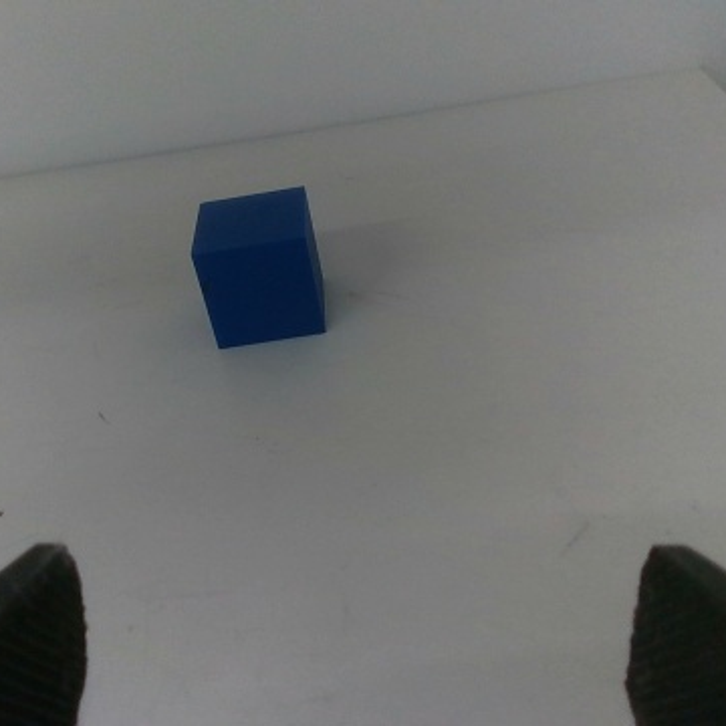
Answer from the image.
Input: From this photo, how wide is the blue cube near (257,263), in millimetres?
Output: 53mm
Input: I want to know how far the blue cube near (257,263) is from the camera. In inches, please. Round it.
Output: 16in
